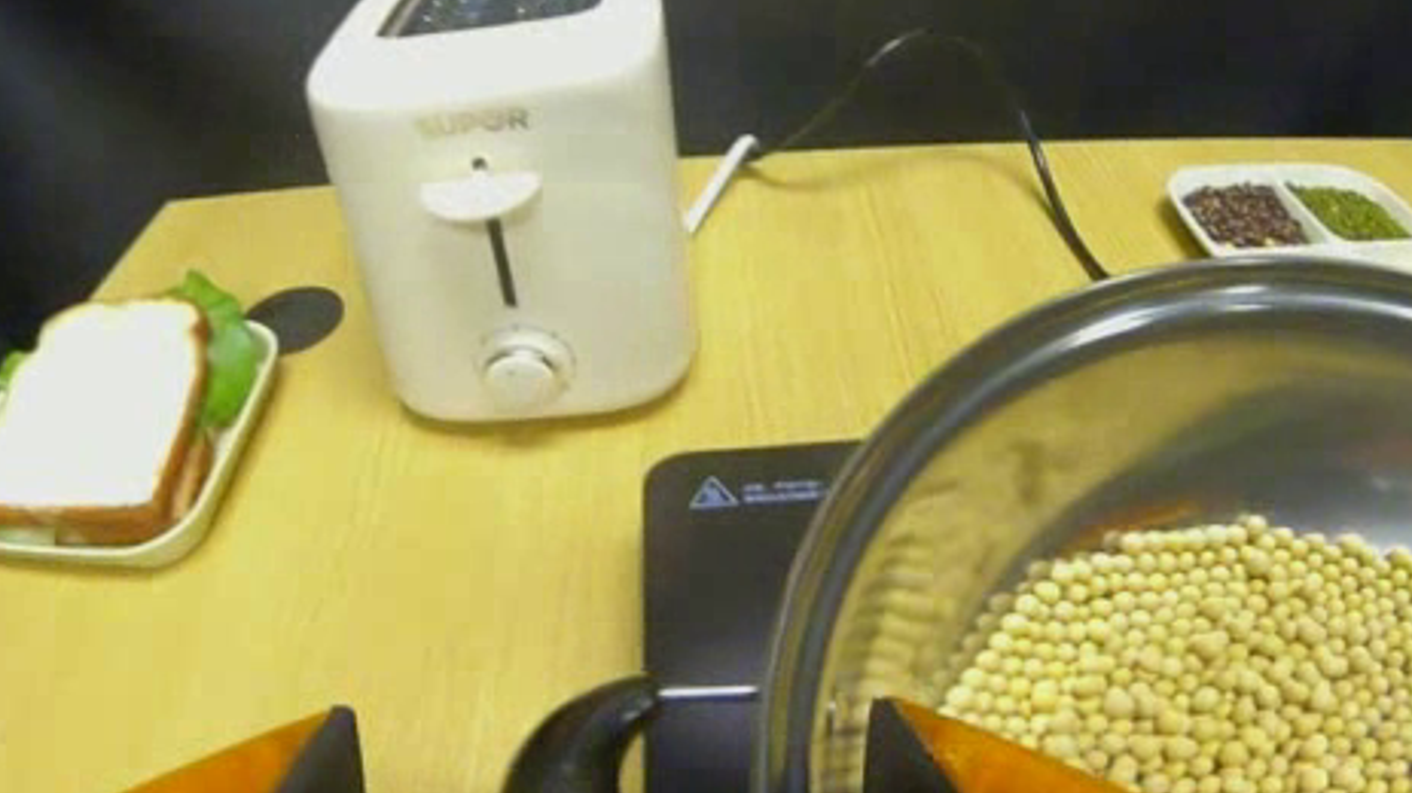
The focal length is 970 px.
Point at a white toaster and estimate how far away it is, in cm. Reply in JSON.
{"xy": [483, 86], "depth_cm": 27.1}
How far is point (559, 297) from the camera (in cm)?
32.0
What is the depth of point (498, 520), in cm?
32.4
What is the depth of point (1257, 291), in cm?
21.0
